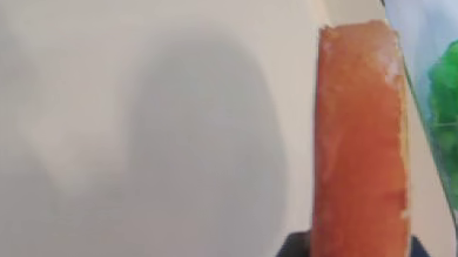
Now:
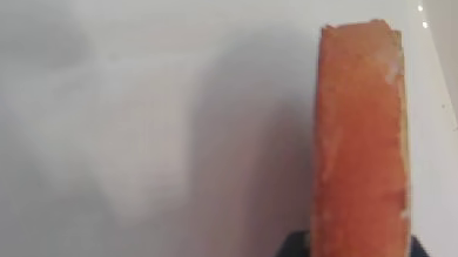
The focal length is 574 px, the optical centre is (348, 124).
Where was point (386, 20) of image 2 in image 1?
out of view
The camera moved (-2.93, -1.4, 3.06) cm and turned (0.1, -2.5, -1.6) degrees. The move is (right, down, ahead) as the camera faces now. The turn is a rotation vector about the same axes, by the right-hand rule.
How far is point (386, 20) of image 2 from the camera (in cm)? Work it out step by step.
In image 1: out of view, so can't triangulate
Estimated depth ≈ 19.7 cm
